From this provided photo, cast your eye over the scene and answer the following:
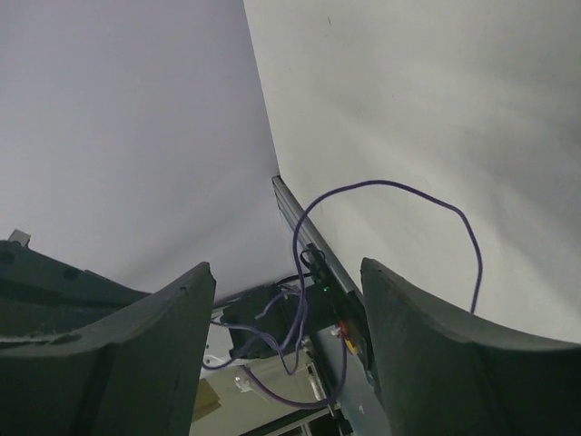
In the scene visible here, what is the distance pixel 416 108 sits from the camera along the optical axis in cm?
18.7

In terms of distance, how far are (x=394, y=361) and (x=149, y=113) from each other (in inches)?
23.55

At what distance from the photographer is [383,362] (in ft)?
0.379

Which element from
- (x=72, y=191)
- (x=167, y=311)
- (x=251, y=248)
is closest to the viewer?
(x=167, y=311)

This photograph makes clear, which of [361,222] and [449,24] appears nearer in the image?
[449,24]

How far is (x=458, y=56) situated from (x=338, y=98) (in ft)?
0.465

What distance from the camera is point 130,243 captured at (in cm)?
70.2

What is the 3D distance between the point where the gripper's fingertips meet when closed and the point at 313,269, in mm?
391

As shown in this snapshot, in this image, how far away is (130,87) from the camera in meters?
0.561

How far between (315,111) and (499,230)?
0.230 metres

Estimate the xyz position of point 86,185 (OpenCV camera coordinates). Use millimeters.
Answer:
(-360, -65, 618)

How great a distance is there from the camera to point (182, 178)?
0.667m

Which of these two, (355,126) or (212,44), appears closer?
(355,126)

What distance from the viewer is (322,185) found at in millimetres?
407

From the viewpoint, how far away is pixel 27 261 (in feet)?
0.630

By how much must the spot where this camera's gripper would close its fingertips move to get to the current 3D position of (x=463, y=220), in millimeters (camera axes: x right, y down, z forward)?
(89, -19, 30)

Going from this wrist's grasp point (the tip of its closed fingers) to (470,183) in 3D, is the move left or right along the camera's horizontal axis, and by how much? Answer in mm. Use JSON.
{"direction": "right", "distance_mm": 86}

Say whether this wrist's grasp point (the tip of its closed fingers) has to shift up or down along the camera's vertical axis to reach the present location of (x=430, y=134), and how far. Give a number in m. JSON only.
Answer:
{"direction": "up", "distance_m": 0.063}

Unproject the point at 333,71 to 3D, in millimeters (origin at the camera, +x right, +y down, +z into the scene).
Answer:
(32, -117, 272)

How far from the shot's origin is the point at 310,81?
32.9cm

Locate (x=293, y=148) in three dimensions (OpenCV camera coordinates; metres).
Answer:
(0.003, -0.101, 0.483)

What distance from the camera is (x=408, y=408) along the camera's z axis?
9.2cm

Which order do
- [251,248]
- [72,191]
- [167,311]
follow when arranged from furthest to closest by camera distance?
[251,248], [72,191], [167,311]

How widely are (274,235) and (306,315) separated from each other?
0.353m

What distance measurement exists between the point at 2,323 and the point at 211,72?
508mm

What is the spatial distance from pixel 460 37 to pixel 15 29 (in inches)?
23.24
